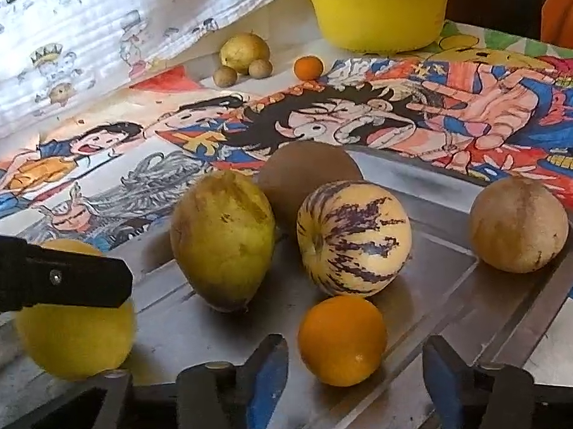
Suppose the brown kiwi-like fruit at <302, 166> doesn't move. Would the yellow bowl at <393, 18> have to travel farther from the camera or closer to the camera to reach it?
closer

to bring the yellow bowl at <393, 18> to the steel tray at <375, 426>, closer to camera or farther from camera?
closer

For the yellow bowl at <393, 18>, the stationary target, which direction must the pear-like fruit at <221, 223> be moved horizontally in the image?
right

Would a person carrying the pear-like fruit at <221, 223> over to the steel tray at <375, 426> have to move it toward the right or the left side of the photo?
right

Is the yellow bowl at <393, 18> farther from the camera than the pear-like fruit at <221, 223>? Answer farther if so, closer if not.
farther

So in this shot, is the yellow bowl at <393, 18> right or left of the brown kiwi-like fruit at <302, 166>?
right

Judging by the image, which way, down or up, should the pear-like fruit at <221, 223> go to reach the steel tray at <375, 426>?
down

